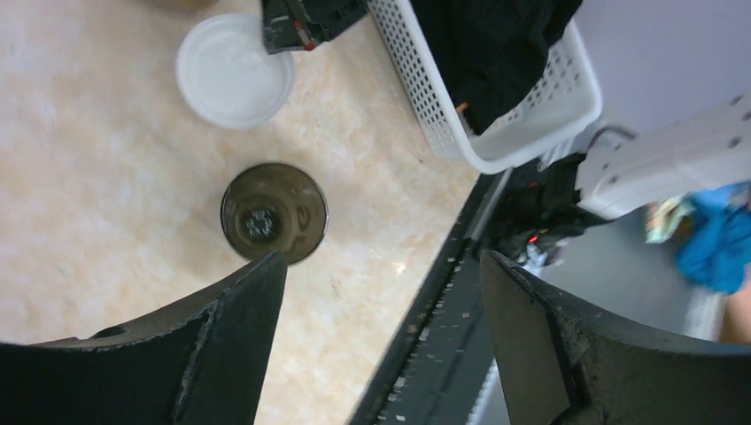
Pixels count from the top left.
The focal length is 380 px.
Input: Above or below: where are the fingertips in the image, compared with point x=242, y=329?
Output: Above.
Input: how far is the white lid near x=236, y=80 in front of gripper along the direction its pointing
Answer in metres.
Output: 0.223 m.
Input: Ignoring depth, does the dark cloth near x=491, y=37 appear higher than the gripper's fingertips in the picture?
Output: Yes.
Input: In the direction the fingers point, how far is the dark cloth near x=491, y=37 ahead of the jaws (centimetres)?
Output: 32.6 cm.
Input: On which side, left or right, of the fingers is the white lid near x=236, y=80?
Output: Left.
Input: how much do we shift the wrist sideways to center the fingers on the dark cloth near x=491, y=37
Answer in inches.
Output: 4.6 in right.
